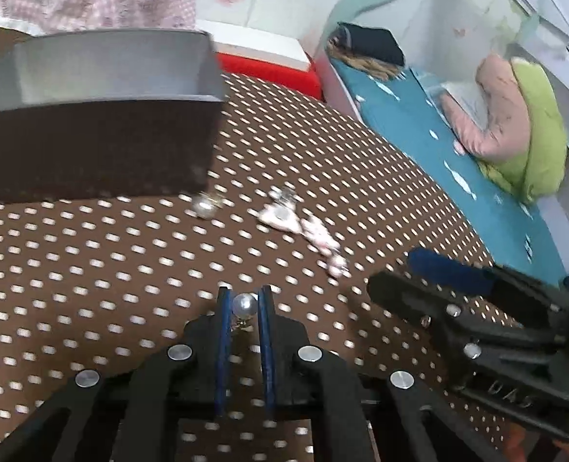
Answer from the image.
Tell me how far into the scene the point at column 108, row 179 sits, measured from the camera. Approximately 14.1 cm
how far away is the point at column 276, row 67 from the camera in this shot Approximately 109.7 cm
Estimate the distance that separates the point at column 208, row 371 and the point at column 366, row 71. Approximately 137.8 cm
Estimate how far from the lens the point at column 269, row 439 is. Approximately 11.4 cm
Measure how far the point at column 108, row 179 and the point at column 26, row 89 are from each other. Approximately 11.9 cm
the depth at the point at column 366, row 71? Approximately 116.7 cm
